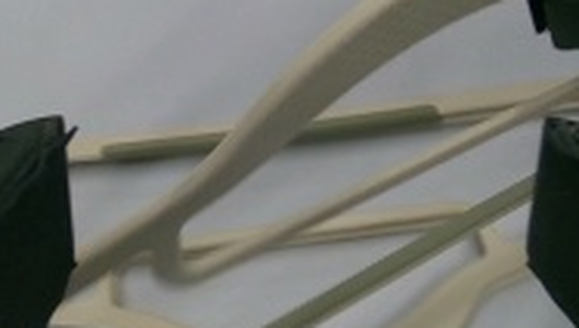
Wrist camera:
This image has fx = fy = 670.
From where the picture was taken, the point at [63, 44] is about 33.7 cm away.
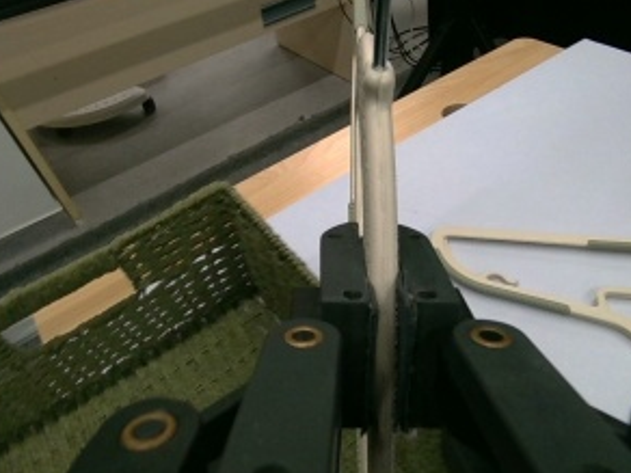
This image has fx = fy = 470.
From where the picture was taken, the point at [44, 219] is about 145.6 cm away.
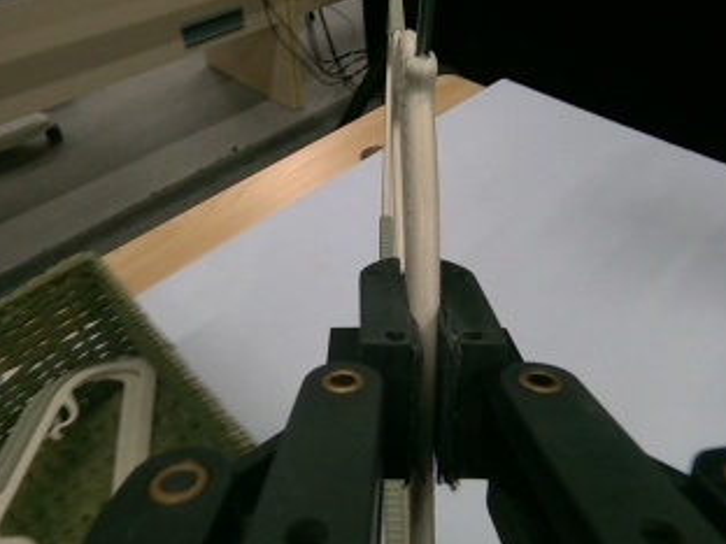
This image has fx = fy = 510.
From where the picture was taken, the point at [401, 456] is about 7.9 cm away.
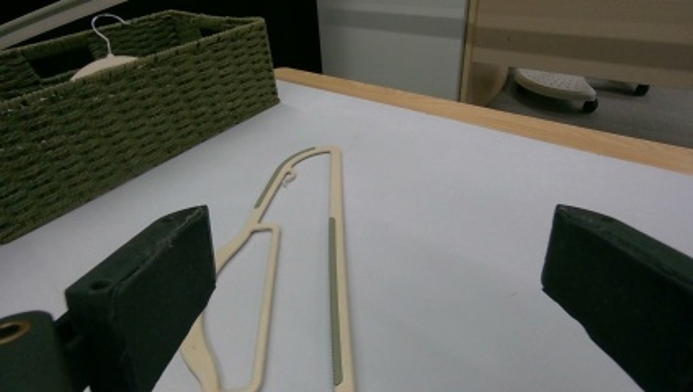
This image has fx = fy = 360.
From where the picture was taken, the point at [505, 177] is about 35.1 cm away.
